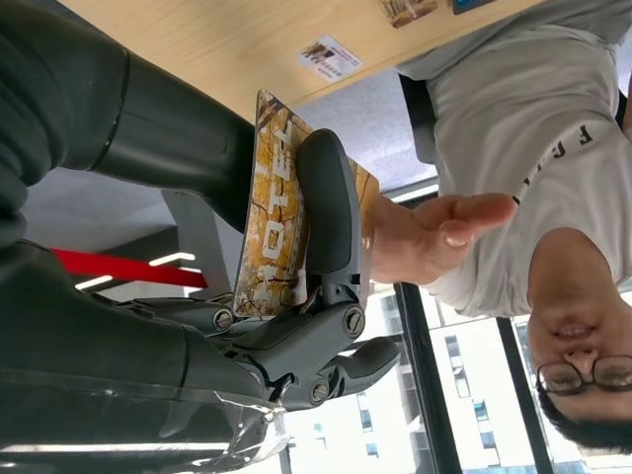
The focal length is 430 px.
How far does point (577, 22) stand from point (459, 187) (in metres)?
0.313

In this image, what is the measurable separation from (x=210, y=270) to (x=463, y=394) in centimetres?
254.1

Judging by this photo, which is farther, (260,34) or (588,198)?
(588,198)

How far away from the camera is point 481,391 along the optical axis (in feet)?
9.907

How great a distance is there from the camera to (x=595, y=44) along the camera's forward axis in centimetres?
70.6

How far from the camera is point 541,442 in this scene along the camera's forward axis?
2796 mm

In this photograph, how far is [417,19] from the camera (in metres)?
0.485

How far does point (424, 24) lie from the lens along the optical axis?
0.495 meters

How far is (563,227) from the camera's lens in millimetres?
684

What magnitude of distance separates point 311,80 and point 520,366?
3.002 m

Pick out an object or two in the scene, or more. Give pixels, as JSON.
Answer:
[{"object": "room key", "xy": [282, 213]}]

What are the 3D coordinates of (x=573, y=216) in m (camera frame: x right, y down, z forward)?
(0.418, -0.033, 0.682)

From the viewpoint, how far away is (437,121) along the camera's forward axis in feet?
2.733

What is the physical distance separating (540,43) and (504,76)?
0.237 feet

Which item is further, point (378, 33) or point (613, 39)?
point (613, 39)

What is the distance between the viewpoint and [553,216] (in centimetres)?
69.2

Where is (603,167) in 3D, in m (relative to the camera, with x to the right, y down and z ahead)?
(0.467, -0.113, 0.681)
